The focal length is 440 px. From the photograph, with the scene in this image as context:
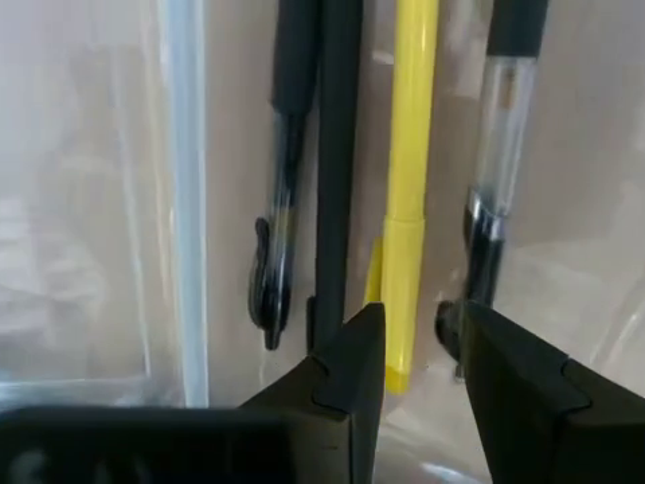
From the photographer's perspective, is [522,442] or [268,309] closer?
[522,442]

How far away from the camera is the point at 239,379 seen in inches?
7.17

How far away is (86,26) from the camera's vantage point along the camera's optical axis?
13.0 centimetres

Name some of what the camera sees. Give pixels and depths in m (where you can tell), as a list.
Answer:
- yellow pen (407, 175): 0.111 m
- clear-barrelled pen (499, 148)

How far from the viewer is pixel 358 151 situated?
5.02 inches

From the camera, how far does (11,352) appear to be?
20.1cm

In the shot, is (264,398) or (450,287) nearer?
(264,398)

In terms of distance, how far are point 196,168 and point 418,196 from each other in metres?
0.072

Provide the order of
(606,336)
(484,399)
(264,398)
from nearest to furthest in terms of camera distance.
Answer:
(264,398) → (484,399) → (606,336)

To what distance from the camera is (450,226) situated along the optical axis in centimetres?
13.2

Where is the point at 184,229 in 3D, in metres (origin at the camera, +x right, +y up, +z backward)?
(-0.046, 0.004, -0.154)

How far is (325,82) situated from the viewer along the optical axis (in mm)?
115

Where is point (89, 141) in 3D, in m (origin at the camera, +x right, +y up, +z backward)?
(-0.074, 0.032, -0.146)

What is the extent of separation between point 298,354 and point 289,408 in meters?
0.113

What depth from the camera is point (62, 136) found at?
14.7 centimetres

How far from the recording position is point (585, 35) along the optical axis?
0.334 feet

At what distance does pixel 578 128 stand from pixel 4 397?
0.863ft

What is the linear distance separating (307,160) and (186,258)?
2.35 inches
